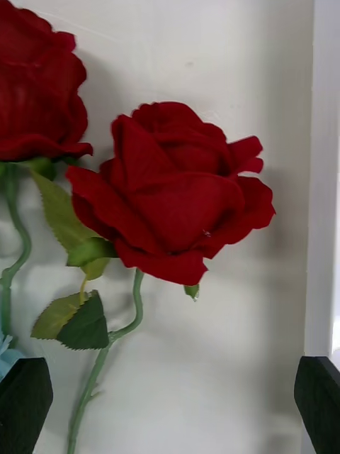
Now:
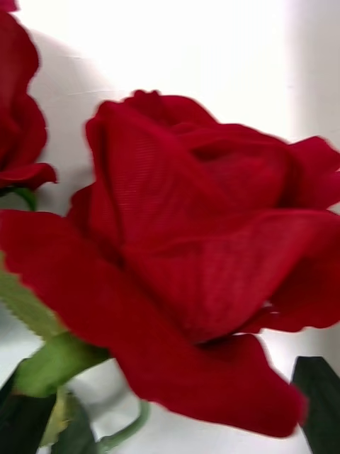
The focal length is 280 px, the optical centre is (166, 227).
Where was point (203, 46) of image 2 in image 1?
[198, 66]
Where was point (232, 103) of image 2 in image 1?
[215, 107]
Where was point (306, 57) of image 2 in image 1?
[270, 77]
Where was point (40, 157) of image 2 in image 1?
[83, 137]
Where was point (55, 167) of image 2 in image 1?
[92, 144]
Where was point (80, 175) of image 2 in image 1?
[108, 151]
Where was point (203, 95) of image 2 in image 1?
[195, 101]
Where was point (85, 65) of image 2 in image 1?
[116, 76]
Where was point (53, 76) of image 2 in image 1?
[95, 82]
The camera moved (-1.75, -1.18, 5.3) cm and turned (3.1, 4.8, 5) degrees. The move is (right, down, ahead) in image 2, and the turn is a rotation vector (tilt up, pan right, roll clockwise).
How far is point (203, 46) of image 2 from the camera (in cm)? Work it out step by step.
In image 1: (198, 66)
Lens distortion: small
Corrected for the turn = (198, 66) rotated by (-3.1, -4.8, -5) degrees = (161, 85)
Shift in x = 161 - 203 = -42 px
Pixels from centre = 161 - 166 = -5 px
Depth = (focal length * move right - pixels from centre * move ahead) / shift = (280 * (-1.75) - (-5) * 5.3) / (-42) = (-490 - (-26.5)) / (-42) = -463.5 / (-42) = 11.0 cm
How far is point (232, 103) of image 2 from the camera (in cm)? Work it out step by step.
In image 1: (215, 107)
Lens distortion: small
Corrected for the turn = (215, 107) rotated by (-3.1, -4.8, -5) degrees = (181, 123)
Shift in x = 181 - 232 = -51 px
Pixels from centre = 181 - 166 = 15 px
Depth = (focal length * move right - pixels from centre * move ahead) / shift = (280 * (-1.75) - 15 * 5.3) / (-51) = (-490 - 79.5) / (-51) = -569.5 / (-51) = 11.2 cm
